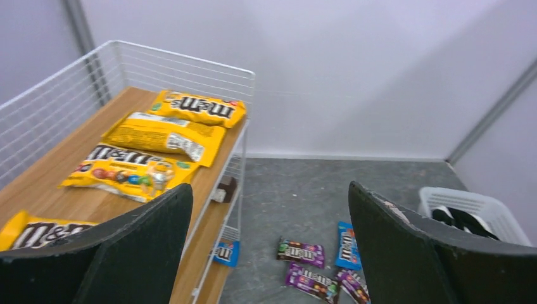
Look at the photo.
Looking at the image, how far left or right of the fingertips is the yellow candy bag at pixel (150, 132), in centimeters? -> Left by 13.6 cm.
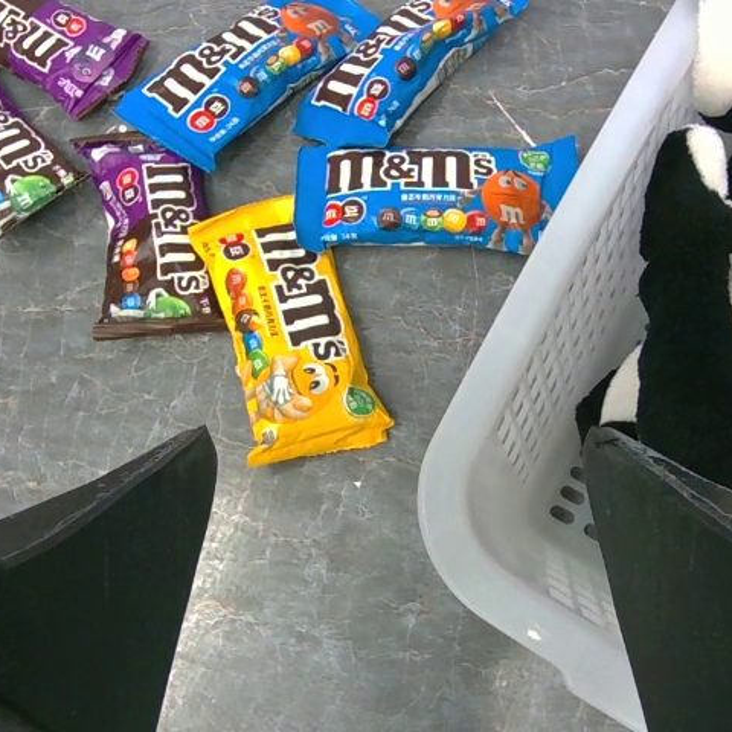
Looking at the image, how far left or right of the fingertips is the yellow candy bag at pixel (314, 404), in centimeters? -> Left by 3.6 cm.
